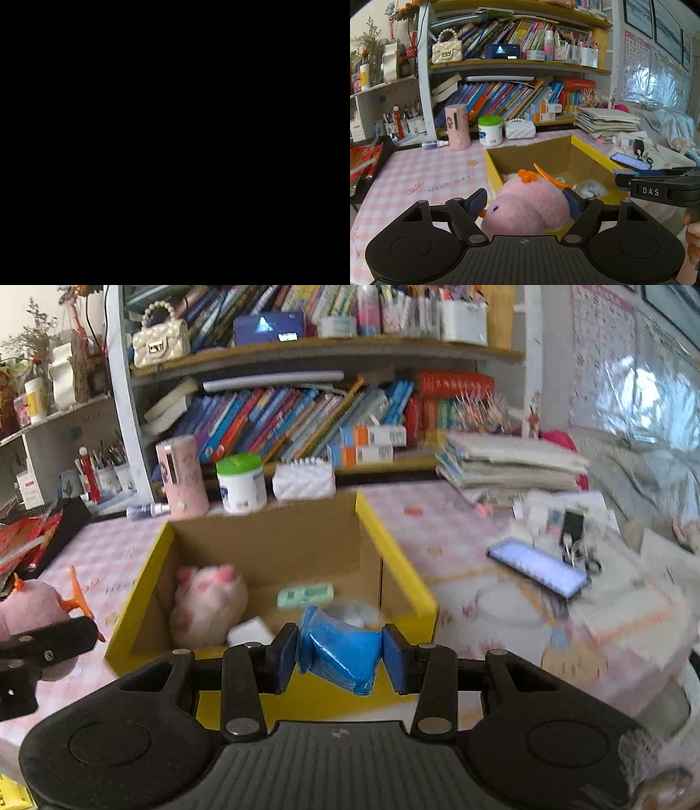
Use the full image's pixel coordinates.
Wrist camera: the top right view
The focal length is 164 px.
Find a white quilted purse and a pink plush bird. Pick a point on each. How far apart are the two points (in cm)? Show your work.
White quilted purse: at (520, 129), depth ~ 65.0 cm
Pink plush bird: at (525, 208), depth ~ 10.4 cm
Difference in the image plane ~ 12.8 cm
Depth difference = 65.0 - 10.4 = 54.6 cm
Total distance = sqrt(difference in the image plane**2 + depth difference**2) = sqrt(12.8**2 + 54.6**2) = 56.1 cm
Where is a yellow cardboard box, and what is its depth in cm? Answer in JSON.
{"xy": [492, 166], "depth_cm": 29.7}
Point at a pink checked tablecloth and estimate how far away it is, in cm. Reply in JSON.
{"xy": [416, 171], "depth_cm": 45.0}
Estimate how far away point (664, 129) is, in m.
1.211
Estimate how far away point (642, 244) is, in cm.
4.5
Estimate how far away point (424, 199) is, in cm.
35.0
